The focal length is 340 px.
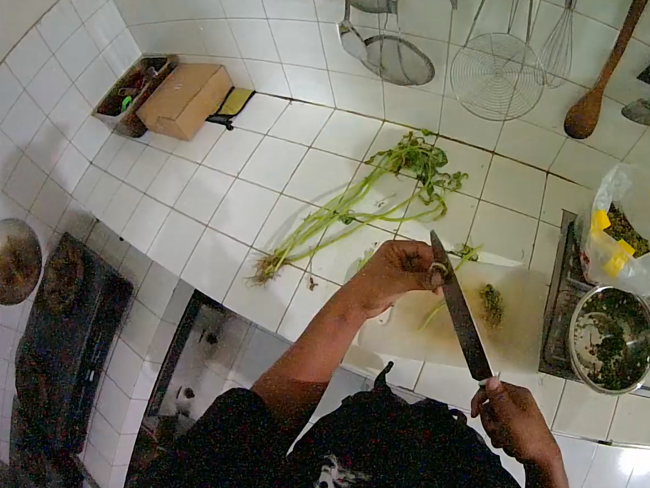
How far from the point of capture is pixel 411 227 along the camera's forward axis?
75.0cm

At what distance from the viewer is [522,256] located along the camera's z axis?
66.2 cm

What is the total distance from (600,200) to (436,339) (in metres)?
0.413

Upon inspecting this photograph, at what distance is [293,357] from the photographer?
0.436 metres

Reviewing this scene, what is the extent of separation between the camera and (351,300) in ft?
1.399

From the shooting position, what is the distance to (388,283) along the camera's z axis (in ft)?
1.376

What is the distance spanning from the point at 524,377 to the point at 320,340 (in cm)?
45.5

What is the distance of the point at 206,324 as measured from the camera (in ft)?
4.874

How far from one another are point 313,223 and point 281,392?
1.433 ft

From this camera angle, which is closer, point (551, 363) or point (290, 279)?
point (551, 363)

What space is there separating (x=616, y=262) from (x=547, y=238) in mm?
250

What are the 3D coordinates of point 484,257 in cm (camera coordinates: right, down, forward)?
(34.0, 3.1, 67.8)

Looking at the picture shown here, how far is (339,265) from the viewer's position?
0.755 m

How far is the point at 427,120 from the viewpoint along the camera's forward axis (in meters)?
0.815

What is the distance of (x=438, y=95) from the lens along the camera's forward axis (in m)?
0.705

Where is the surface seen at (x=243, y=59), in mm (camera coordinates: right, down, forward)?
(-277, -554, 929)

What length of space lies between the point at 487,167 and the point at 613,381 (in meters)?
0.613

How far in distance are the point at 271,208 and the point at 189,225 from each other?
0.244 m

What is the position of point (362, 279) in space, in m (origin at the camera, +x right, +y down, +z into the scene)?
(0.046, 0.045, 0.428)
